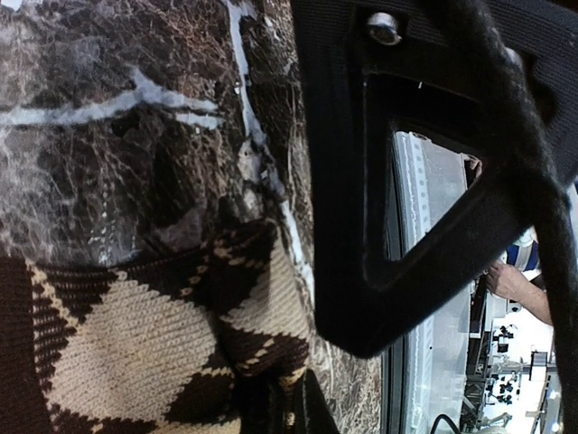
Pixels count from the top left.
Input: How far back from the lens is the spot at pixel 277,219 (cm)?
Output: approx. 11.1 cm
Input: With the spot at pixel 218,285 as zero, what's the depth of the spot at pixel 272,202 (cm)?
Output: approx. 3.4 cm
Input: Depth comparison between the spot at pixel 307,409 and the spot at pixel 458,373: which is farther?
Output: the spot at pixel 458,373
Input: How far apart, point to point, are the spot at pixel 277,219 and the spot at pixel 307,409 (cm)?
Output: approx. 6.5 cm
Input: How far into the scene is the spot at pixel 168,18, counting from the camera (cm)?
Output: approx. 7.8 cm
Input: Could you tell me how far apart the spot at pixel 168,18 and the spot at pixel 218,285 really are (cm)?
Output: approx. 8.1 cm
